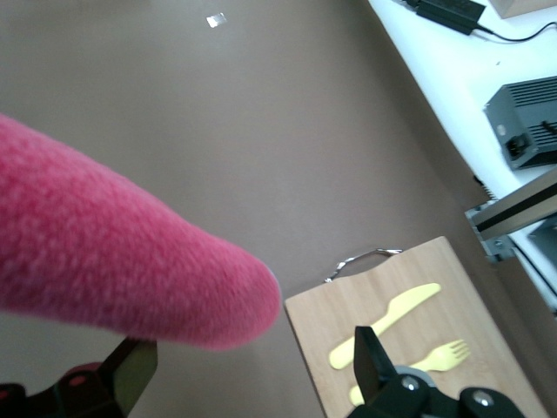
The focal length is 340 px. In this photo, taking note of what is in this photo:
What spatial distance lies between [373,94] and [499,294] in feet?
1.145

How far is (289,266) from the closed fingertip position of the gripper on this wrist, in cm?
29.5

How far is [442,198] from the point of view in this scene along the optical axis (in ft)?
1.601

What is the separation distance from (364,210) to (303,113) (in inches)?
7.23

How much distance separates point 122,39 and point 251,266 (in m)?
0.606

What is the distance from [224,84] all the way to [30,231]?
50.6 cm

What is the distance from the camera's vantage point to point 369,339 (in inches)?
5.22

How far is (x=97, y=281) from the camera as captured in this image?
11.3 cm

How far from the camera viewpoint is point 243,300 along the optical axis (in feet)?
0.494

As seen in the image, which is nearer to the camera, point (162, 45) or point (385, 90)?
point (385, 90)

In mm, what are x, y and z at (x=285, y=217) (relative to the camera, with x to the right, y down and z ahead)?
(6, 10, 481)

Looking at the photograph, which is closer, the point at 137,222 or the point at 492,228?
the point at 137,222

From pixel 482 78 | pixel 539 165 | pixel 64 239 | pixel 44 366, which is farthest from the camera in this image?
pixel 482 78

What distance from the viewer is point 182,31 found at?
1.960 feet

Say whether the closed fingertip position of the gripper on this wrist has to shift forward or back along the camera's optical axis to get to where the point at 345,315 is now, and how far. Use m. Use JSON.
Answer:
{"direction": "forward", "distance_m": 0.264}

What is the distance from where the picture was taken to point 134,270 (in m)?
0.120

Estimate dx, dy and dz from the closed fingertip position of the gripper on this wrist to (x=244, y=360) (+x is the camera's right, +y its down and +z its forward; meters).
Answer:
(-0.034, 0.128, 0.255)

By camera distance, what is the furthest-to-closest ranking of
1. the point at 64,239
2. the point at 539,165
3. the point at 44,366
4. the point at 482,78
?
the point at 482,78 → the point at 539,165 → the point at 44,366 → the point at 64,239

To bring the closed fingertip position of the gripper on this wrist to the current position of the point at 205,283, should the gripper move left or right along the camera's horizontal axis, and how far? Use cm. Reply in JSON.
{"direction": "left", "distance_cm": 2.0}

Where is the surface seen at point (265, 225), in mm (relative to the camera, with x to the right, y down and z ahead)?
(-22, 21, 477)

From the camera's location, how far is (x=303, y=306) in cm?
43.3

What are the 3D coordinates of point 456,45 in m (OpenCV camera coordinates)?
(0.310, -0.290, 0.587)

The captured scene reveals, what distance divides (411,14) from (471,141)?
272 millimetres

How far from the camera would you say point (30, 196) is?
102 mm

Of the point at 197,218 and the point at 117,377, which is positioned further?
the point at 197,218

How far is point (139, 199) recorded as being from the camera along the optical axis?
13.1 centimetres

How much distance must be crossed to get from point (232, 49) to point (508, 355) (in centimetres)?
61.2
